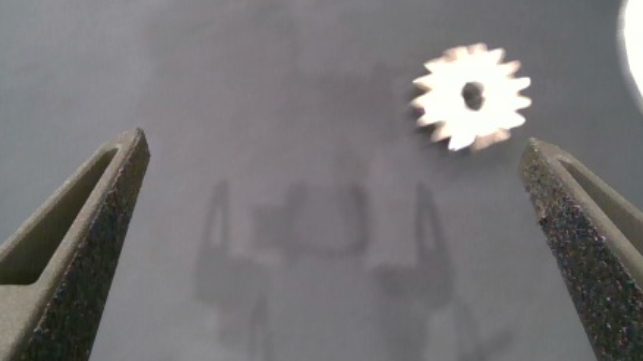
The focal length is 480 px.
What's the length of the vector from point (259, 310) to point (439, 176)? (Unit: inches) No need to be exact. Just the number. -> 5
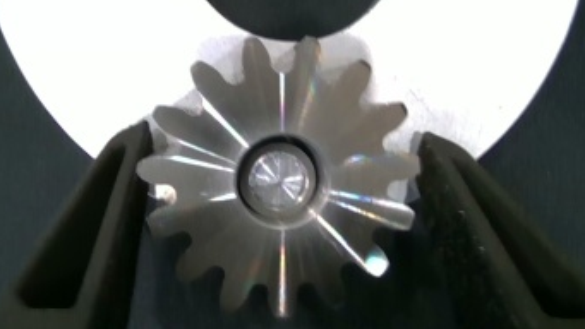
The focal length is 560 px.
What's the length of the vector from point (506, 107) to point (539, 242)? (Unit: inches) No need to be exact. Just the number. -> 2
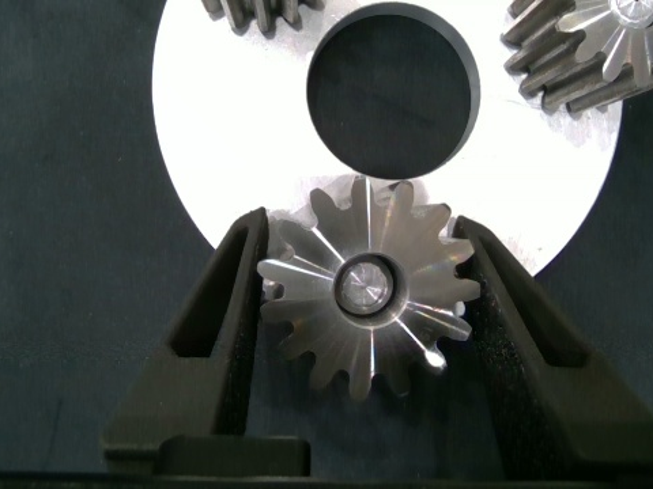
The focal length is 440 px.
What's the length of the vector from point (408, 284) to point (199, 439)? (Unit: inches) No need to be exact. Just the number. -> 2
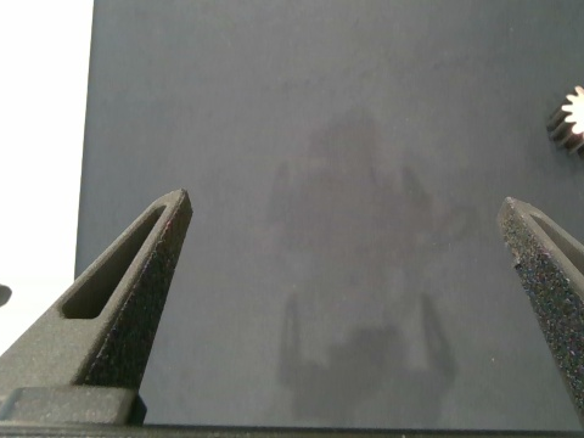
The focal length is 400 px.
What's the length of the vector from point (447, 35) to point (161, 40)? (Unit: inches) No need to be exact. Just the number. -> 11
